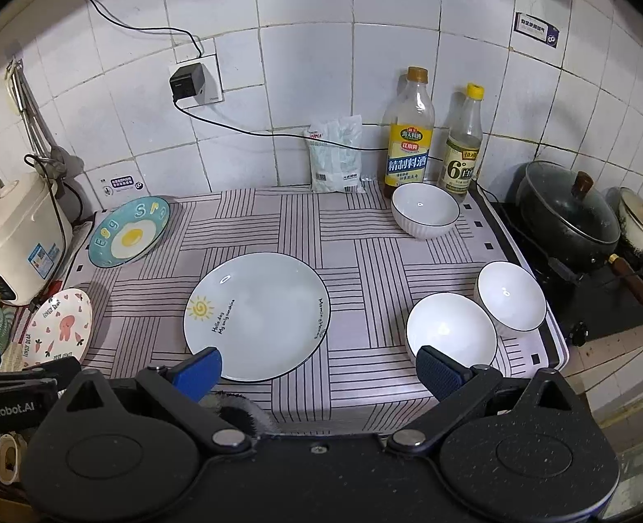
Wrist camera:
Point to the big sun plate, then give the depth in millimetres.
x=257, y=316, 412 millimeters
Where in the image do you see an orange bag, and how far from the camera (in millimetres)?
I can't spot any orange bag.
In this photo, does the bottles near x=409, y=132 lie less than 900 millimeters from the point the shot was taken from?
yes
